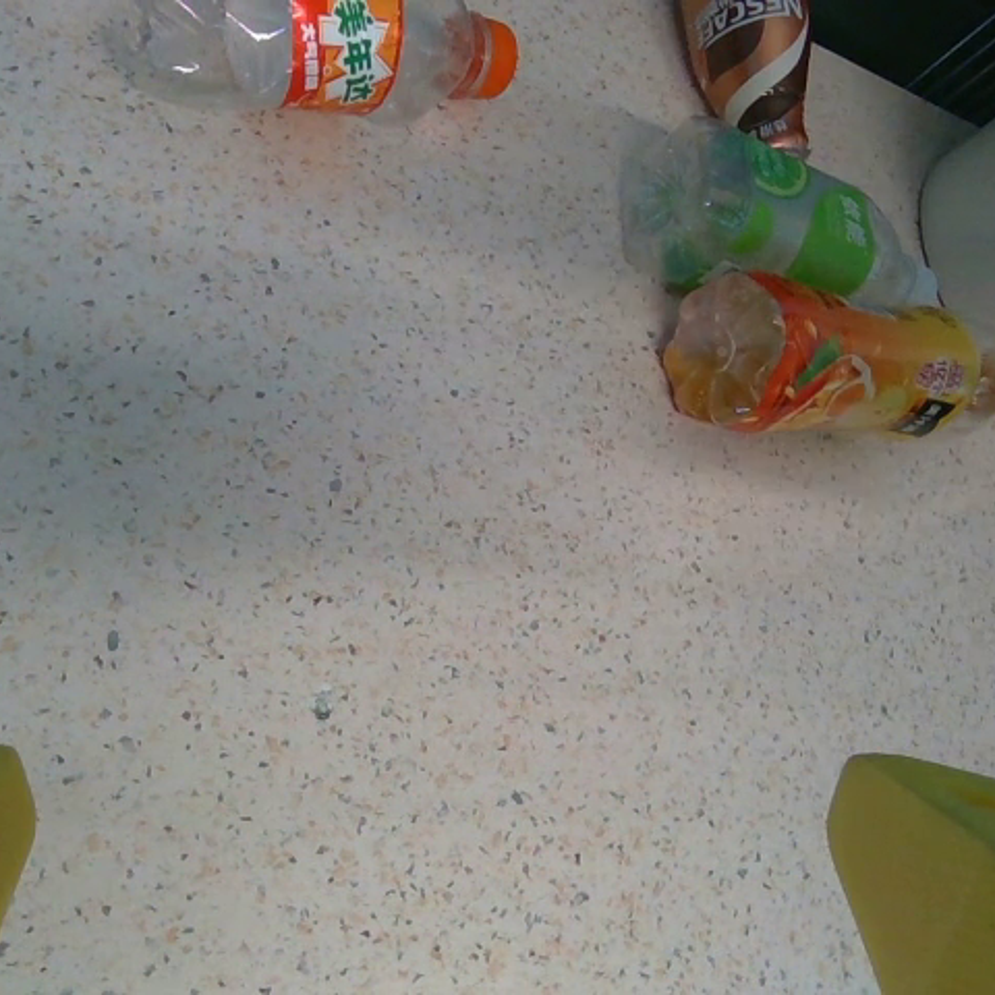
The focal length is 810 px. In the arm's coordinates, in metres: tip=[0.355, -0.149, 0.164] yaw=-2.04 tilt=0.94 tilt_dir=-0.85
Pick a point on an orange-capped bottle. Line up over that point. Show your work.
Orange-capped bottle: pixel (314, 44)
Where the gripper would land: (182, 803)
Gap right in the picture: about 0.007 m
Gap up in the picture: about 0.233 m
Picture right, in the arm's axes = (cos(yaw), sin(yaw)) = (cos(-2.04), sin(-2.04)) = (-0.452, -0.892)
Picture up, in the arm's axes = (-sin(yaw), cos(yaw)) = (0.892, -0.452)
Move = gap right * picture right + gap up * picture up = 0.007 * (-0.452, -0.892) + 0.233 * (0.892, -0.452) = (0.205, -0.112) m
New position = tip + move = (0.355, -0.149) + (0.205, -0.112) = (0.560, -0.261) m
Length of the move = sqrt(0.205^2 + (-0.112)^2) = 0.234 m
Lined up before moving (within 0.02 m)? 0.234 >= 0.02, so no
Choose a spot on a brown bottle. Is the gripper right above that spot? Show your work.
Brown bottle: pixel (751, 54)
Where the gripper would land: (182, 803)
Gap right in the picture: about 0.225 m
Gap up in the picture: about 0.343 m
Picture right, in the arm's axes = (cos(yaw), sin(yaw)) = (cos(-2.04), sin(-2.04)) = (-0.452, -0.892)
Picture up, in the arm's axes = (-sin(yaw), cos(yaw)) = (0.892, -0.452)
Move = gap right * picture right + gap up * picture up = 0.225 * (-0.452, -0.892) + 0.343 * (0.892, -0.452) = (0.204, -0.356) m
New position = tip + move = (0.355, -0.149) + (0.204, -0.356) = (0.559, -0.505) m
Length of the move = sqrt(0.204^2 + (-0.356)^2) = 0.410 m
Lined up (within 0.02 m)? 0.410 >= 0.02, so no
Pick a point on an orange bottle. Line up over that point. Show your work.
Orange bottle: pixel (832, 374)
Where the gripper would land: (182, 803)
Gap right in the picture: about 0.216 m
Gap up in the picture: about 0.155 m
Picture right, in the arm's axes = (cos(yaw), sin(yaw)) = (cos(-2.04), sin(-2.04)) = (-0.452, -0.892)
Picture up, in the arm's axes = (-sin(yaw), cos(yaw)) = (0.892, -0.452)
Move = gap right * picture right + gap up * picture up = 0.216 * (-0.452, -0.892) + 0.155 * (0.892, -0.452) = (0.041, -0.263) m
New position = tip + move = (0.355, -0.149) + (0.041, -0.263) = (0.396, -0.412) m
Length of the move = sqrt(0.041^2 + (-0.263)^2) = 0.266 m
Lined up before moving (within 0.02 m)? 0.266 >= 0.02, so no
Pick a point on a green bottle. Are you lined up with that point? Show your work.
Green bottle: pixel (778, 208)
Where the gripper would land: (182, 803)
Gap right in the picture: about 0.204 m
Gap up in the picture: about 0.231 m
Picture right, in the arm's axes = (cos(yaw), sin(yaw)) = (cos(-2.04), sin(-2.04)) = (-0.452, -0.892)
Picture up, in the arm's axes = (-sin(yaw), cos(yaw)) = (0.892, -0.452)
Move = gap right * picture right + gap up * picture up = 0.204 * (-0.452, -0.892) + 0.231 * (0.892, -0.452) = (0.114, -0.286) m
New position = tip + move = (0.355, -0.149) + (0.114, -0.286) = (0.469, -0.435) m
Length of the move = sqrt(0.114^2 + (-0.286)^2) = 0.308 m
Lined up (within 0.02 m)? 0.308 >= 0.02, so no
